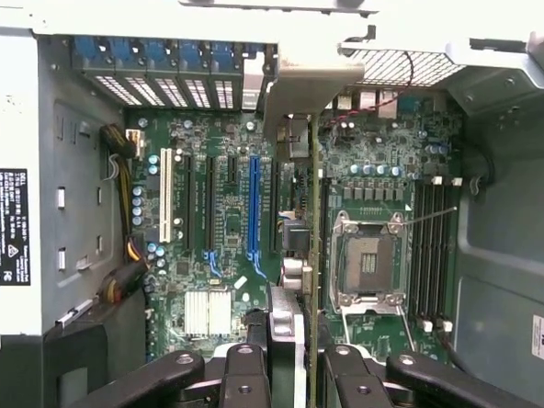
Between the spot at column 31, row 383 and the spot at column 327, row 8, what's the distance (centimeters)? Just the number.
39

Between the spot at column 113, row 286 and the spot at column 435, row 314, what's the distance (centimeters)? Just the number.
31

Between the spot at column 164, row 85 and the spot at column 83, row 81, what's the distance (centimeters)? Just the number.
5

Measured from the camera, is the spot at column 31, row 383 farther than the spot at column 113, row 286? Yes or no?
no

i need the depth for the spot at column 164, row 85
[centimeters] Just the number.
27

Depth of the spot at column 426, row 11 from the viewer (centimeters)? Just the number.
38

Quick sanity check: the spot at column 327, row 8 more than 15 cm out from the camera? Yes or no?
yes

